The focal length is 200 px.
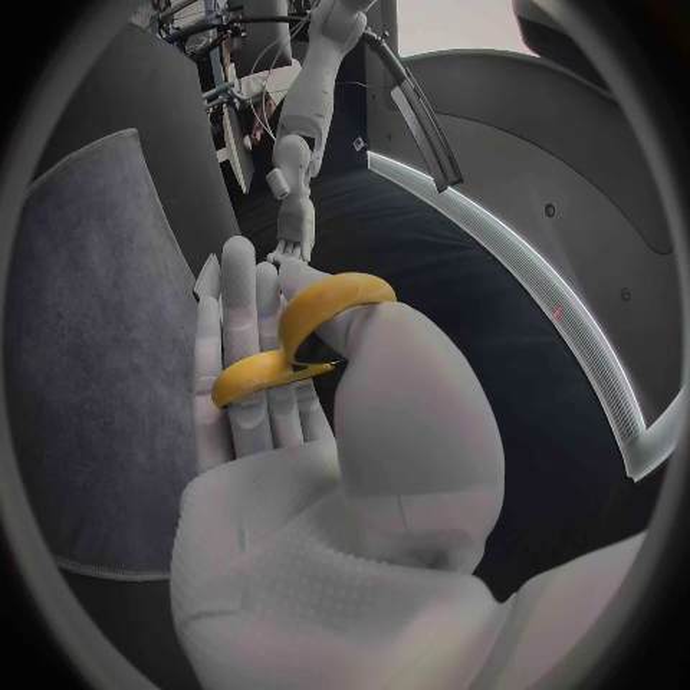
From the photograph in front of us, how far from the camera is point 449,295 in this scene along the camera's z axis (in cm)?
99.4

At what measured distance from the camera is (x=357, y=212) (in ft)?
5.015

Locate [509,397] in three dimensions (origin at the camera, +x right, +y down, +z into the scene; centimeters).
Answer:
(80.0, 20.1, 68.8)

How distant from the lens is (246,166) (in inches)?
49.07

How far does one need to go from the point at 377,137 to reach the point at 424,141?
1891 mm

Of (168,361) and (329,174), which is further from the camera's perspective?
(329,174)

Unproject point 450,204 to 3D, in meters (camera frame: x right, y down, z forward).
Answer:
(0.949, -0.950, 1.328)

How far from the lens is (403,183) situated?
1.743 meters

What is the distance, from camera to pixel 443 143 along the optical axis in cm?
44.7

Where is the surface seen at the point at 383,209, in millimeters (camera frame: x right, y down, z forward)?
(388, -955, 1530)

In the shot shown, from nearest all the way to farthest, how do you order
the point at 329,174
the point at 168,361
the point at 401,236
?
the point at 168,361
the point at 401,236
the point at 329,174

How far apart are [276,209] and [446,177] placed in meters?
1.574

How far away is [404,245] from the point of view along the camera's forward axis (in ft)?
4.079

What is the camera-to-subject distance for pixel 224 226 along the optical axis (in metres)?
0.447

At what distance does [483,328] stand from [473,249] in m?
0.644

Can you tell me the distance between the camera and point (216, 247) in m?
0.370

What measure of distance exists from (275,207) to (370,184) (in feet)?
3.409

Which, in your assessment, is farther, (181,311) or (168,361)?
(181,311)

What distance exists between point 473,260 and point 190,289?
152.8 cm

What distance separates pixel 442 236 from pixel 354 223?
2.278ft

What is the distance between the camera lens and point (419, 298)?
3.298 ft

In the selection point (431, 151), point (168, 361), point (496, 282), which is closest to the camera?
point (168, 361)

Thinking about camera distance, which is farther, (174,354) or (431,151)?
(431,151)
